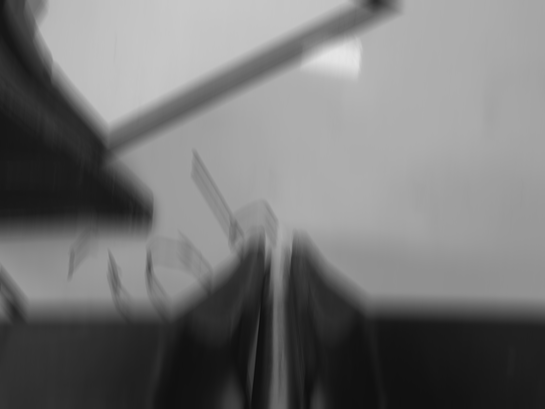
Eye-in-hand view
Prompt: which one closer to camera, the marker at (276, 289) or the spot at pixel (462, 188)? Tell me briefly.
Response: It looks like the marker at (276, 289) is nearer.

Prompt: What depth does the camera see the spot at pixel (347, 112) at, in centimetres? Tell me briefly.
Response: It's roughly 17.2 centimetres from the lens.

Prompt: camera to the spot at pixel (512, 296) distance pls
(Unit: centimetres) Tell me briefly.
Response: Its depth is about 19.6 centimetres.

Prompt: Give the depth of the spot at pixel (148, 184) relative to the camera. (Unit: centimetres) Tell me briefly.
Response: Close to 18.1 centimetres.

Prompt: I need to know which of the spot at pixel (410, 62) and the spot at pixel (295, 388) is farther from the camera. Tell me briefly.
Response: The more distant is the spot at pixel (410, 62).

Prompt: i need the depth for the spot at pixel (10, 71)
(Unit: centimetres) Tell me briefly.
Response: 14.9 centimetres from the camera.

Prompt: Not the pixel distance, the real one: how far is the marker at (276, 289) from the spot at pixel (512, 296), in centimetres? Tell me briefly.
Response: roughly 15.9 centimetres

